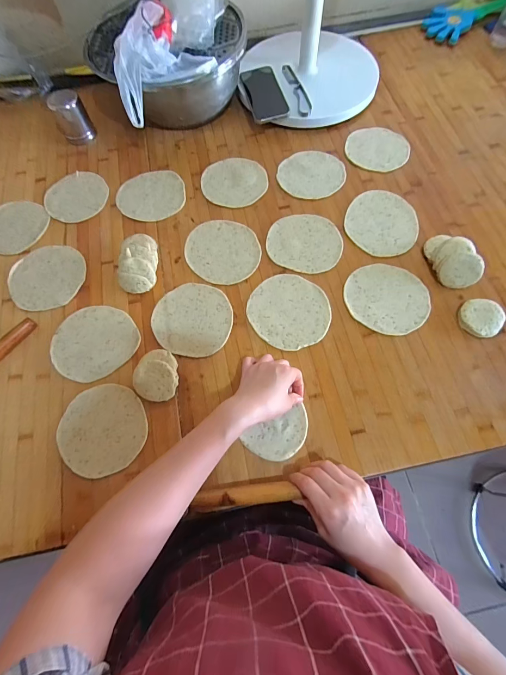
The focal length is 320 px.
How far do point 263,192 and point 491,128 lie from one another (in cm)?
51.6

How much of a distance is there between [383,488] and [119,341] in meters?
0.511

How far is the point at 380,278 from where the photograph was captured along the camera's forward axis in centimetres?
54.3

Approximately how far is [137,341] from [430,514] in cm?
102.4

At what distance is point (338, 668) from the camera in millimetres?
201

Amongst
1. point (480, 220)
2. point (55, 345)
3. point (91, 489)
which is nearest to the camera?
point (91, 489)

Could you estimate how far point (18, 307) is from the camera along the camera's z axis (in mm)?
558

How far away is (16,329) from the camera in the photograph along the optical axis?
0.523 meters

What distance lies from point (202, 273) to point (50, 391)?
1.022ft

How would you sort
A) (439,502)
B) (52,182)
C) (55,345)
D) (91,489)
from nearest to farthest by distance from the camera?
(91,489)
(55,345)
(52,182)
(439,502)

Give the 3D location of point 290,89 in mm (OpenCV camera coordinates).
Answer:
(81, -540, 689)

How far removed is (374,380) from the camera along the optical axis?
19.01 inches

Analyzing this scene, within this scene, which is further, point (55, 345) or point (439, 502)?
point (439, 502)

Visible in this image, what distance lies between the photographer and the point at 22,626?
0.795 feet

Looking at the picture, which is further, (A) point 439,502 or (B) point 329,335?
(A) point 439,502

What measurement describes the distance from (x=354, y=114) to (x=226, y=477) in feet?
2.555

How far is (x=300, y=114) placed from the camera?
0.663m

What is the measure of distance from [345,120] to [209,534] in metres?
0.850

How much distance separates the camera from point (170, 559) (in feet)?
1.481

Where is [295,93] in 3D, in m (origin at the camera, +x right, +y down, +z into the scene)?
(0.091, -0.525, 0.682)

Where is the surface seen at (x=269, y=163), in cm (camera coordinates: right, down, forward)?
(3.3, -36.1, 65.7)

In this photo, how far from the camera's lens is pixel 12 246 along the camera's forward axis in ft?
1.989
